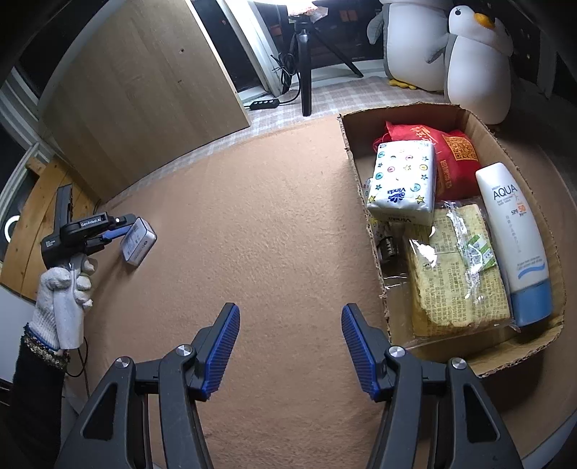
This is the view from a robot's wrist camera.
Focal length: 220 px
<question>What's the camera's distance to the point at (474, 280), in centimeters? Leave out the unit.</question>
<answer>12.1</answer>
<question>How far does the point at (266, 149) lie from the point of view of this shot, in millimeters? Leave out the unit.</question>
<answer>328</answer>
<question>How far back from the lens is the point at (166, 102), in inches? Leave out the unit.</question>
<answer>12.8</answer>
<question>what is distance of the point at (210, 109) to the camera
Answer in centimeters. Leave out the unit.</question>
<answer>35.3</answer>
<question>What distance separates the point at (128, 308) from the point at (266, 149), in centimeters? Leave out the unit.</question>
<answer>34.9</answer>
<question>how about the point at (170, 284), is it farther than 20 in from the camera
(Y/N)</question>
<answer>N</answer>
